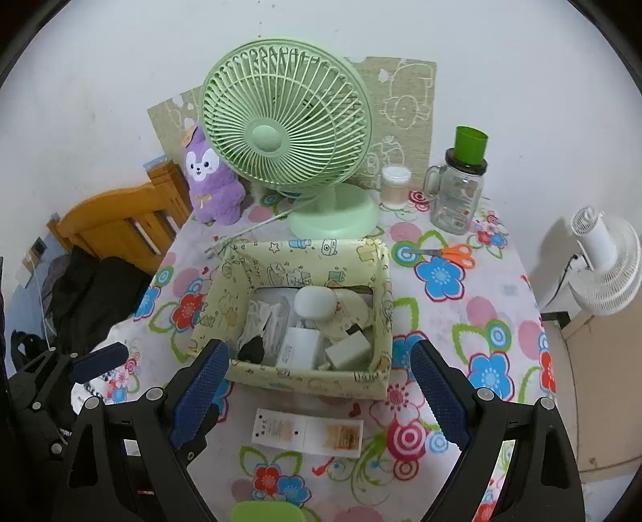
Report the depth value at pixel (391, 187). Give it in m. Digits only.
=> 0.416
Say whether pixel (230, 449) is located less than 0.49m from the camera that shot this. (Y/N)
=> Y
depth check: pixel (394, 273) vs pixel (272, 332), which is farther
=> pixel (394, 273)
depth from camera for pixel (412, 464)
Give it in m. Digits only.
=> 0.200
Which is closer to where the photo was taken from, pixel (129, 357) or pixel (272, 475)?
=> pixel (272, 475)
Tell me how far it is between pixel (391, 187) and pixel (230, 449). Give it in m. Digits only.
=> 0.479
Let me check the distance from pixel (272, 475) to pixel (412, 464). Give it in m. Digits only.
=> 0.159
